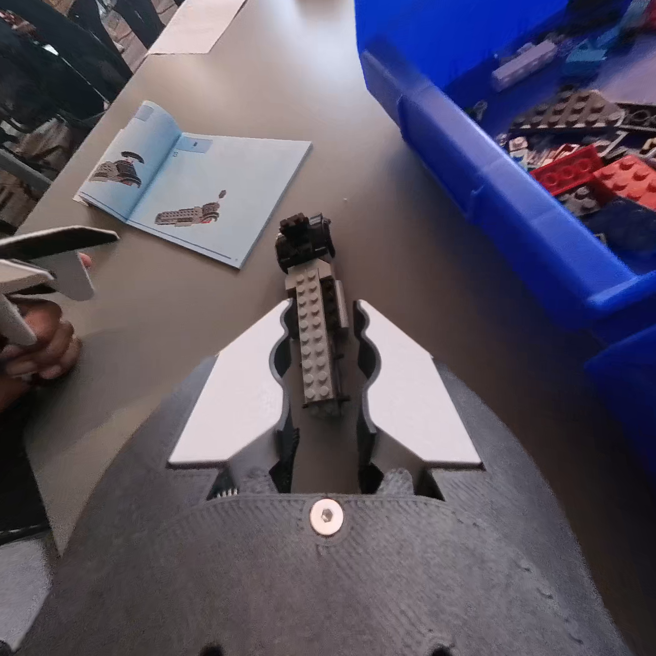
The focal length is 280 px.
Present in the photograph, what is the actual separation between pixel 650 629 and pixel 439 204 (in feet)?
0.66

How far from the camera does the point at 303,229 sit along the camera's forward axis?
0.17m

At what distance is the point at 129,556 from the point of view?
0.154 ft

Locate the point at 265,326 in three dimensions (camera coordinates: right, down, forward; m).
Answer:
(-0.025, -0.001, 0.110)

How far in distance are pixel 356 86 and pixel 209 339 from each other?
0.25 metres

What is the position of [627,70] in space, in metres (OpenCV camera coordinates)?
(0.164, -0.141, 0.150)

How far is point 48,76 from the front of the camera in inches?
87.08

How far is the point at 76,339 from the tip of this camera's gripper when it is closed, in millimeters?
269

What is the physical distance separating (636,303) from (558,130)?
13.1 cm

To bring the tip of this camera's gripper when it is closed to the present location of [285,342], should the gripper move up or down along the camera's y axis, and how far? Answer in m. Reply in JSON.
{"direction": "down", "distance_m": 0.020}

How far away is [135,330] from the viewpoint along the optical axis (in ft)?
0.82

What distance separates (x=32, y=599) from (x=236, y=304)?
0.23m

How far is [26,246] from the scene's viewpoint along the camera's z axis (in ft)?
0.69

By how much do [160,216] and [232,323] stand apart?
173mm

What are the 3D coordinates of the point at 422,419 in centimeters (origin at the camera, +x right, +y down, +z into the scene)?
(2.5, 2.5, 7.4)

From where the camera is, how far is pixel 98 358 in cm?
25.6

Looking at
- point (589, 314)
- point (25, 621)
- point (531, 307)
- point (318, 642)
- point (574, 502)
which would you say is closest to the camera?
point (318, 642)

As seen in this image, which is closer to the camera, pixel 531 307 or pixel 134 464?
pixel 134 464

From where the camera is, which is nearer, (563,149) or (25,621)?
(563,149)

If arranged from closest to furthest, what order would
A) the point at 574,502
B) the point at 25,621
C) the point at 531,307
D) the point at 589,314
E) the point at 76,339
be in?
1. the point at 589,314
2. the point at 574,502
3. the point at 531,307
4. the point at 25,621
5. the point at 76,339

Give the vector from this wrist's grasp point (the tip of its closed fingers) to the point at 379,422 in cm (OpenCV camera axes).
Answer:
(1.5, 4.0, -8.0)

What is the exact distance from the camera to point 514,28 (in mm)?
180

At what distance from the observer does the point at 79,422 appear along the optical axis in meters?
0.24

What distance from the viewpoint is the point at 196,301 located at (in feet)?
0.76

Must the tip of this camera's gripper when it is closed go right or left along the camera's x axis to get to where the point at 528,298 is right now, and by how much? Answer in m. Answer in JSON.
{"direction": "right", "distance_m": 0.102}

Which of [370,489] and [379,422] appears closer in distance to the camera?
[379,422]
